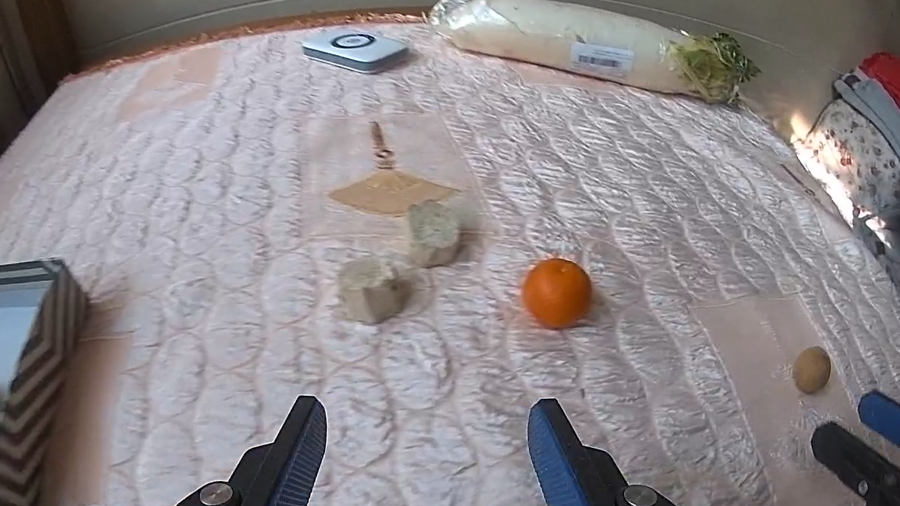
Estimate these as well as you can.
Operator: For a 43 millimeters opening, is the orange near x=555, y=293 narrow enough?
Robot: Yes
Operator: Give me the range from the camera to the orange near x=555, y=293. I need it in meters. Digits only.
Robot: 0.193
